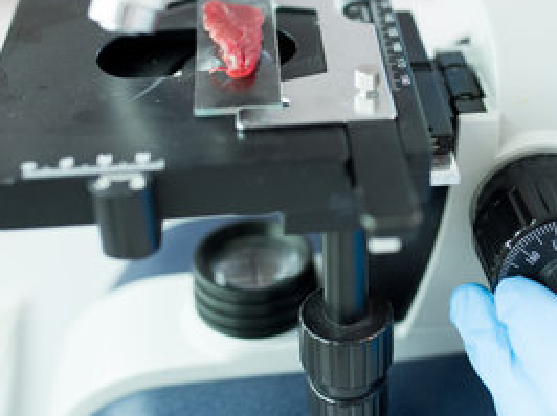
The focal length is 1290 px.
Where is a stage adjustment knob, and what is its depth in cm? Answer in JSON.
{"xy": [346, 366], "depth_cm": 38.0}
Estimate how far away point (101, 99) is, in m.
0.382
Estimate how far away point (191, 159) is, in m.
0.353
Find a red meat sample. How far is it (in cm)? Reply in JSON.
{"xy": [235, 36], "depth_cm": 38.9}
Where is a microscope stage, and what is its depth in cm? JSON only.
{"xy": [158, 136], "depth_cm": 36.3}
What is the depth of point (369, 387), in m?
0.391
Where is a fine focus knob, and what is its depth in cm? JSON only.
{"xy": [551, 230], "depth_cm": 37.5}
